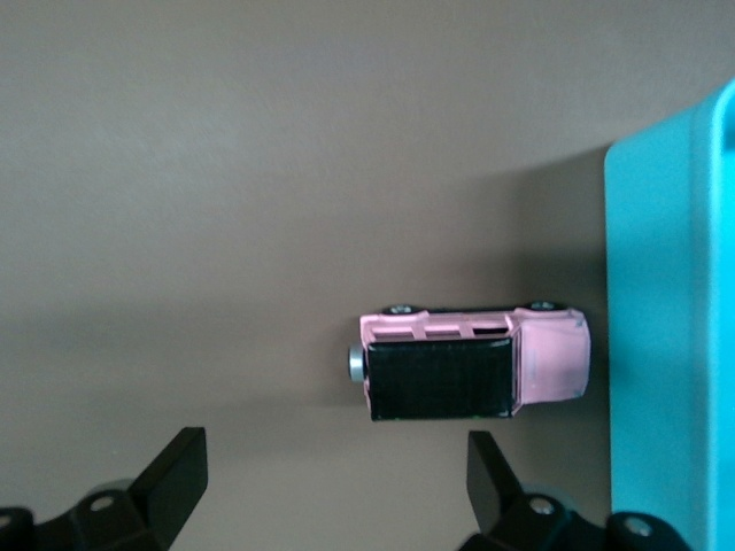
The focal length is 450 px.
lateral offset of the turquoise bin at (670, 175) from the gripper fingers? Probably 10.2 cm to the right.
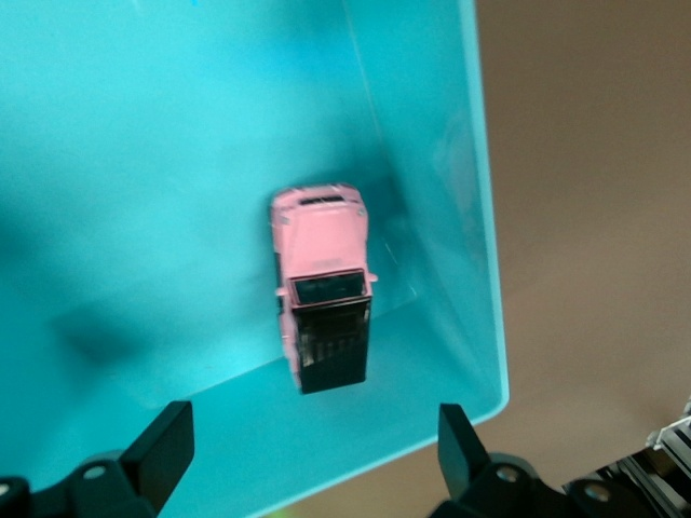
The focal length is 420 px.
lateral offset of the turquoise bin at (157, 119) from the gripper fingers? Probably 7.7 cm to the left.
